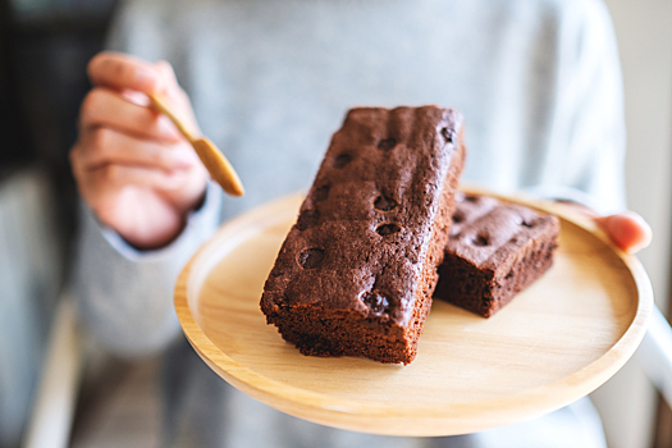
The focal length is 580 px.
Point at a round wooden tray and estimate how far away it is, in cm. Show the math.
Pixel: (448, 352)
Edge pixels: (183, 329), (636, 341)
Apparent span = √((636 − 183)² + (341 − 329)²) = 453 px
Real span ≈ 20.9 cm
Depth = focal length × real span / apparent span = 580 × 20.9 / 453 = 26.8 cm
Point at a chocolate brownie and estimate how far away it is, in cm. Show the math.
Pixel: (369, 237)
Edge pixels: (320, 355), (425, 106)
Apparent span = √((425 − 320)² + (355 − 106)²) = 270 px
Real span ≈ 13.0 cm
Depth = focal length × real span / apparent span = 580 × 13.0 / 270 = 27.9 cm
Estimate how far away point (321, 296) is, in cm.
25.7
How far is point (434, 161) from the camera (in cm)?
30.0
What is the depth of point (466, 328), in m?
0.288
